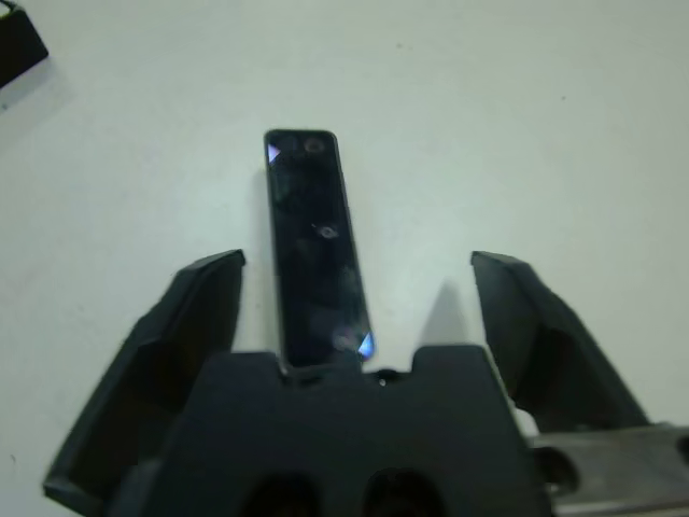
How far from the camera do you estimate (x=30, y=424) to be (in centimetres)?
9.0

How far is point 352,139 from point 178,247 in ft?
0.288

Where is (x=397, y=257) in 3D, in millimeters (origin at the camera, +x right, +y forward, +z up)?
(17, 130, 8)

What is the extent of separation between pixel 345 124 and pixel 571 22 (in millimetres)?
208

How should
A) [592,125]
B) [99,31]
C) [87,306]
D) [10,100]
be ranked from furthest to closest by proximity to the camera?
[592,125] → [99,31] → [10,100] → [87,306]

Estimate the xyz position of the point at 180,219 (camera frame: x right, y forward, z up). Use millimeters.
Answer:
(-67, 121, 22)

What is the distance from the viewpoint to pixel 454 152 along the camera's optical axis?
0.153 meters

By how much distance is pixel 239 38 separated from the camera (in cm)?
16.3

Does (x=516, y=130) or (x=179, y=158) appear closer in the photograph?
(x=179, y=158)

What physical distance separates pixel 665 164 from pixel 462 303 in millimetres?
165

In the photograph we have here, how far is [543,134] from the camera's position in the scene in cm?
16.8

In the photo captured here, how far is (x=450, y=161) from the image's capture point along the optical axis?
15.1 centimetres

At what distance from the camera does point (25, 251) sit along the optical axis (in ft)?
0.354

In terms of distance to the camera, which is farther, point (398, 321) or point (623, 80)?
point (623, 80)

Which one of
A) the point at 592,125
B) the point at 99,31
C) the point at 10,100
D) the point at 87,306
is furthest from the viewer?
the point at 592,125

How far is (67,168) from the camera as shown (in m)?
0.122

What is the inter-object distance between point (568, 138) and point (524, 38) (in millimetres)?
85

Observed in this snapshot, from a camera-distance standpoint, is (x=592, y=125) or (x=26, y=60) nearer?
(x=26, y=60)

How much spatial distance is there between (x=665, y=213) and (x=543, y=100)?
8.9 centimetres

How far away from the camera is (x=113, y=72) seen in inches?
5.61

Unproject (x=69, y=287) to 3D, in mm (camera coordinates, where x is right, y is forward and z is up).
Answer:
(-96, 106, -4)

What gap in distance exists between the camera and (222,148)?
0.447 ft

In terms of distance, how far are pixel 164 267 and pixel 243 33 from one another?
13.3 cm
